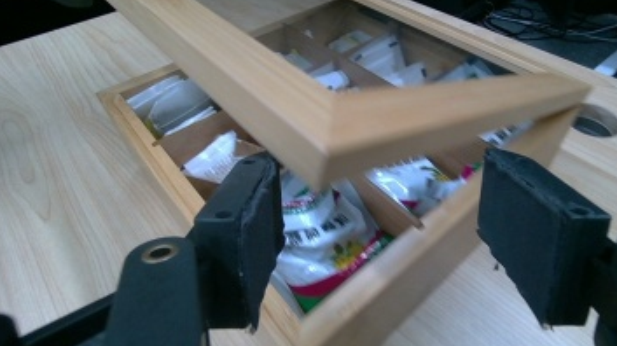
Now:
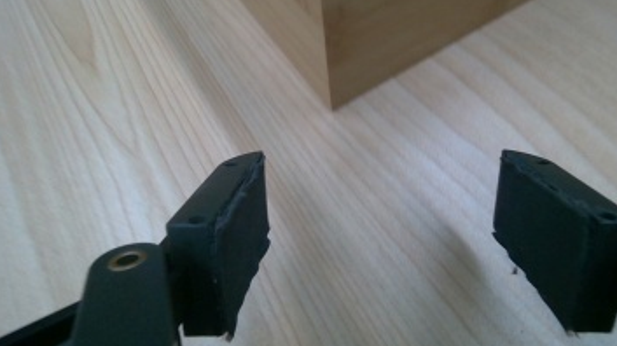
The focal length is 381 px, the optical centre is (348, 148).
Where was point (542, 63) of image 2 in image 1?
[459, 342]
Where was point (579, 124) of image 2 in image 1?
out of view
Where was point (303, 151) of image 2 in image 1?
out of view
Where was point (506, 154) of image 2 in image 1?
on the gripper
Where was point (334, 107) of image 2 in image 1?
out of view
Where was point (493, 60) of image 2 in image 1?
[424, 343]
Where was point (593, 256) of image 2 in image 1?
on the gripper
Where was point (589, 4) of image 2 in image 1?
[486, 278]
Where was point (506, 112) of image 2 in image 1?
out of view
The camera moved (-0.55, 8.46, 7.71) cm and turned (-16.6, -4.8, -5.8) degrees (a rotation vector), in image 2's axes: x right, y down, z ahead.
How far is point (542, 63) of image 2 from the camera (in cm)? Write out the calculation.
Same point in image 1: (459, 342)
Lens distortion: small
Corrected for the turn = (459, 342) rotated by (16.6, 4.8, 5.8) degrees = (468, 232)
Shift in y = 232 - 63 = 169 px
Pixels from centre = 232 - 148 = 84 px
Depth = (focal length * move down - pixels from centre * move ahead) / shift = (381 * 8.46 - 84 * 7.71) / 169 = (3223.26 - 647.64) / 169 = 2575.62 / 169 = 15.2 cm
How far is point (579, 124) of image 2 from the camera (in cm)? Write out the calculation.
Same point in image 1: out of view, so can't triangulate
Depth ~ 13.6 cm
